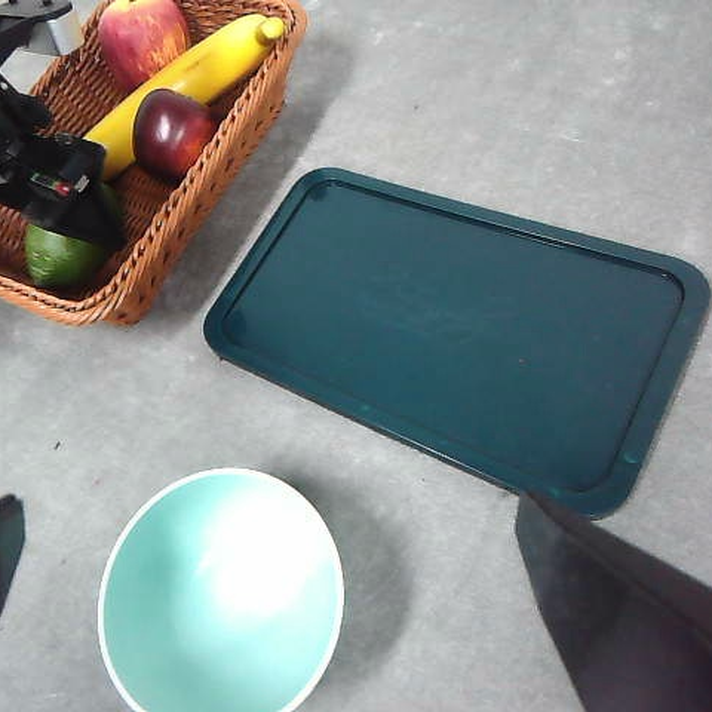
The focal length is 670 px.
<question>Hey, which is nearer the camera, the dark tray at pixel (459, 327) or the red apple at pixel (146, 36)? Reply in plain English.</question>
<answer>Between the dark tray at pixel (459, 327) and the red apple at pixel (146, 36), the one that comes first in depth is the dark tray.</answer>
